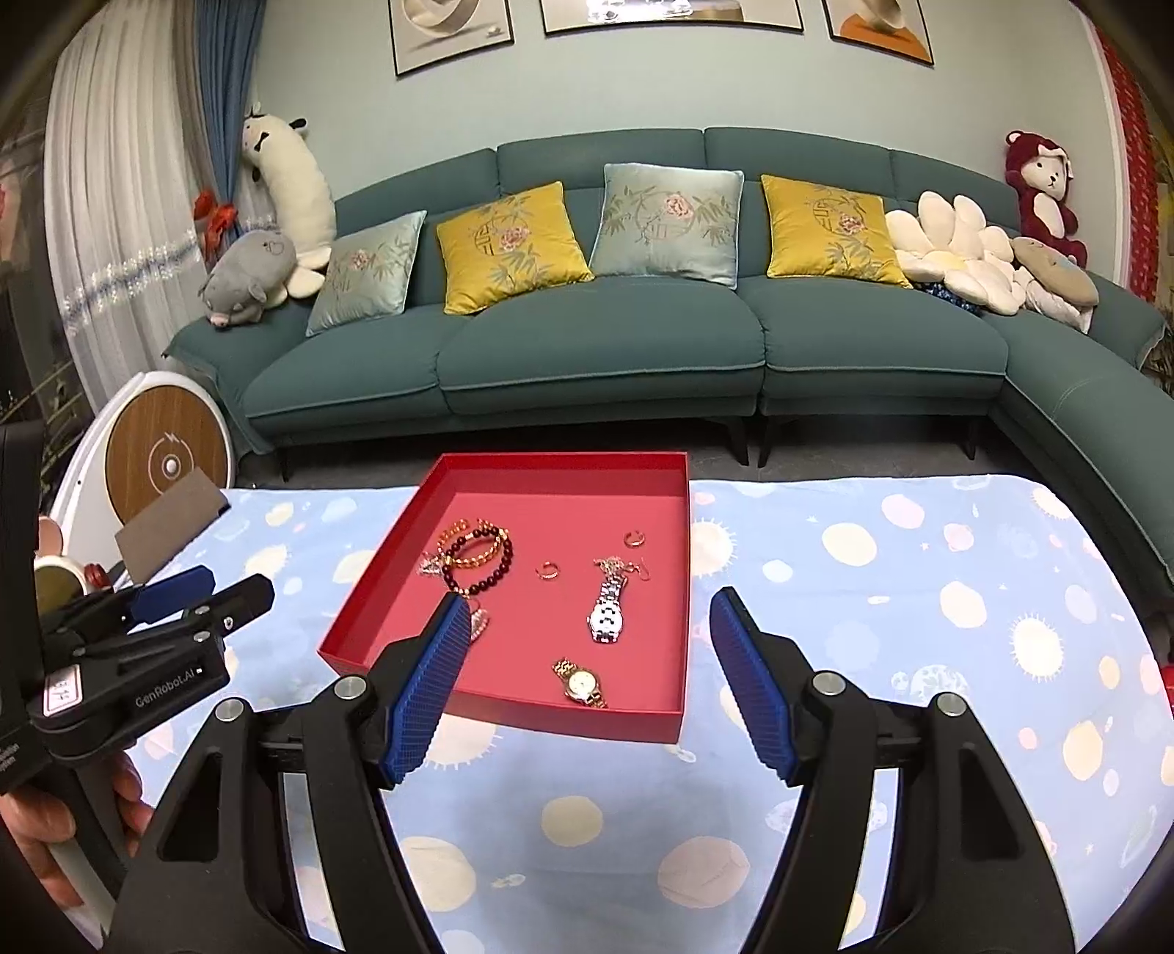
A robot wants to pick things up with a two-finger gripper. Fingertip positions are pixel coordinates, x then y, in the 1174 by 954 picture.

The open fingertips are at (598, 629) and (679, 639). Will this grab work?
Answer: No

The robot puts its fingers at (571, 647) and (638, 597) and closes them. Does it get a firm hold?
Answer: No

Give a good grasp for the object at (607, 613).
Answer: [[585, 603], [641, 611]]

